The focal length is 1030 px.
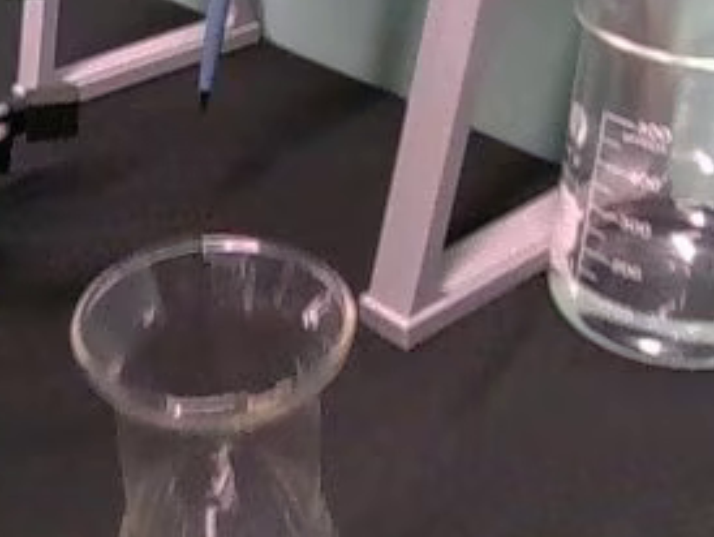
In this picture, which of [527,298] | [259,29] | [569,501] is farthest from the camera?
[259,29]

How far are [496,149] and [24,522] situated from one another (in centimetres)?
30.9

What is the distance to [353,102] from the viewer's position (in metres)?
0.576

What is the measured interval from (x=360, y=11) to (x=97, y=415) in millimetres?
315

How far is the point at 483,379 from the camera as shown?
1.250ft

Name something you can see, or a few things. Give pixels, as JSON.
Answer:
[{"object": "clear glass conical flask", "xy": [225, 535]}]

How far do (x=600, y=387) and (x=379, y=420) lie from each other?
0.079 meters

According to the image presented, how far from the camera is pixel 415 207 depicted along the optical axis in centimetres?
37.7

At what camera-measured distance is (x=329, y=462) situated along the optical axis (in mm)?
345

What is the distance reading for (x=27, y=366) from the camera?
14.72 inches

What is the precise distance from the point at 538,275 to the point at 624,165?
0.289 feet

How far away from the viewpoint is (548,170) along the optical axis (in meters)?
0.511

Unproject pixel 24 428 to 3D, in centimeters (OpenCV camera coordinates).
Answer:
(-11.5, 5.6, 34.5)

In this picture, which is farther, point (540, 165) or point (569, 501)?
point (540, 165)

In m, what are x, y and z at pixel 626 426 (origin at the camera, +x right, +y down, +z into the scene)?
(0.088, 0.052, 0.363)

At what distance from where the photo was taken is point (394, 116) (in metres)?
0.561

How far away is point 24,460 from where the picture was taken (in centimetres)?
33.2
